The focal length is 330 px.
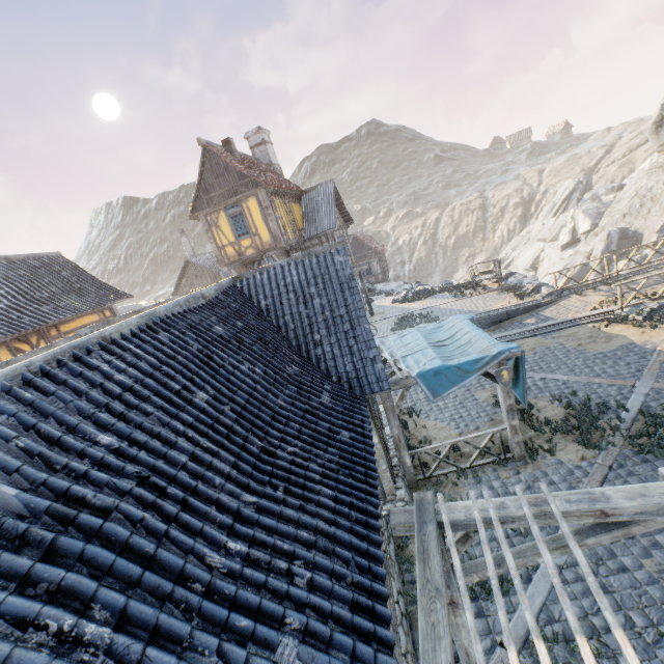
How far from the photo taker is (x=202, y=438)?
370cm

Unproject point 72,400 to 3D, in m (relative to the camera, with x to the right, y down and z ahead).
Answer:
(-2.38, 0.63, 3.04)

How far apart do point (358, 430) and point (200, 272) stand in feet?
92.0

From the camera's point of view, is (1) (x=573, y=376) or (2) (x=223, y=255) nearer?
(1) (x=573, y=376)

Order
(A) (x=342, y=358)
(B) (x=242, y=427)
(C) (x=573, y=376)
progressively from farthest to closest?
(C) (x=573, y=376), (A) (x=342, y=358), (B) (x=242, y=427)

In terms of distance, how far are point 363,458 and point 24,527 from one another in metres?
3.75

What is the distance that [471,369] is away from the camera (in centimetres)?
754

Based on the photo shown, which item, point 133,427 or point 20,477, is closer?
point 20,477

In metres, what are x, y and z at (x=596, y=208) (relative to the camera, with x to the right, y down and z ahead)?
(30.15, -14.16, 37.91)

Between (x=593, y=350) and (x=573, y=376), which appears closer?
(x=573, y=376)

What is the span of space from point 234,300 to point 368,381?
3568mm

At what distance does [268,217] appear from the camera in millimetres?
17359

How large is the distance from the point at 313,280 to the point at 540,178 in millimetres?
76103

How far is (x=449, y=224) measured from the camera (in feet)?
221

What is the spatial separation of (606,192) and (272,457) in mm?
51135

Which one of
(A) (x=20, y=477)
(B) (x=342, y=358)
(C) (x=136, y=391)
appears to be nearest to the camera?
(A) (x=20, y=477)

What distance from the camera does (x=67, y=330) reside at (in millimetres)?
12781

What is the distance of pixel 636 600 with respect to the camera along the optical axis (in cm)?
515

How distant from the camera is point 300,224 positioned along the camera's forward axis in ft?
70.0

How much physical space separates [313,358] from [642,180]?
4440 cm

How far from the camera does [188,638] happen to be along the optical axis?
82.0 inches

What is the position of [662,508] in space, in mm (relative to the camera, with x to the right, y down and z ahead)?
(3476, 1861, 3492)

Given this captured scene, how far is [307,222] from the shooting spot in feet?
71.3
